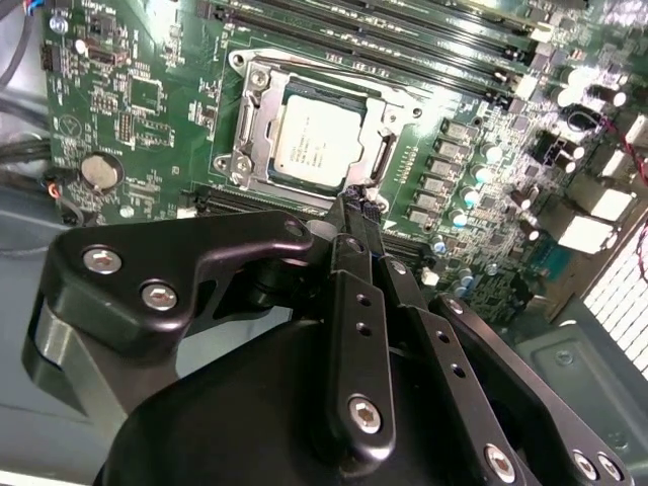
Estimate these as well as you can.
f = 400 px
Q: Please compute the straight-line distance between the spot at (306,453) and the spot at (641,306). (in cm)
A: 19.3 cm
Q: Calculate the distance from the spot at (413,92) to the spot at (298,354). (in cm)
A: 16.4 cm
Q: What depth would a depth sensor at the camera report for the spot at (429,356)? (in cm)
A: 8.7 cm
Q: Distance from camera: which is greater, the spot at (306,453) or the spot at (641,306)?
A: The spot at (641,306)
Q: Depth-wise, the spot at (413,92) or the spot at (298,354): which comes first?
A: The spot at (298,354)
Q: distance camera the spot at (601,49)
(in cm)
A: 18.9 cm
Q: Estimate the camera's range to the spot at (23,297). (in cm)
A: 19.2 cm
